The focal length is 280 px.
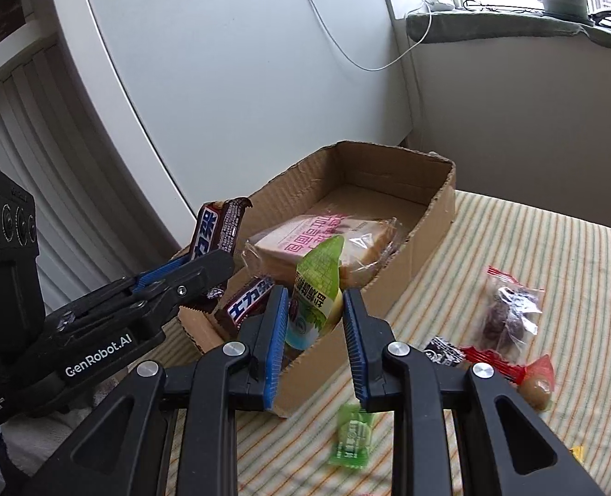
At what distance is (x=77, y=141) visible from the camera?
0.932ft

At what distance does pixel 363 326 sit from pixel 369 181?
0.27 metres

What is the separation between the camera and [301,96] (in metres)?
0.40

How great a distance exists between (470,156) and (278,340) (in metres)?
0.75

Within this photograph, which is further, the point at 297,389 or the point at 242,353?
the point at 297,389

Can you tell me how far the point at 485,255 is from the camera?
22.0 centimetres

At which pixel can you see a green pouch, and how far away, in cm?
(317,287), 11.0 cm

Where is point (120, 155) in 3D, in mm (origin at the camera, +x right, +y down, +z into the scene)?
(-195, -92, 239)

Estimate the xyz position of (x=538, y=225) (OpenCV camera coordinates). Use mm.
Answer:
(233, -16, 213)

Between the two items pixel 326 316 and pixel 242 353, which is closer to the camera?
pixel 242 353

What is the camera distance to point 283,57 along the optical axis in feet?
1.15

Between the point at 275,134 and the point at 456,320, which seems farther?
the point at 275,134

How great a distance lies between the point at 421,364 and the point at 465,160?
2.449 ft

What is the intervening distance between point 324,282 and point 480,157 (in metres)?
0.71

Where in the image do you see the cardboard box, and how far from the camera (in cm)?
[437,204], 20.3 cm

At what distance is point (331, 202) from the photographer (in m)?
0.34

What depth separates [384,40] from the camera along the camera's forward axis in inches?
19.77

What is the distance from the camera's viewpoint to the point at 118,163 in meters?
0.25

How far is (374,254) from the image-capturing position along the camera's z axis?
205 millimetres
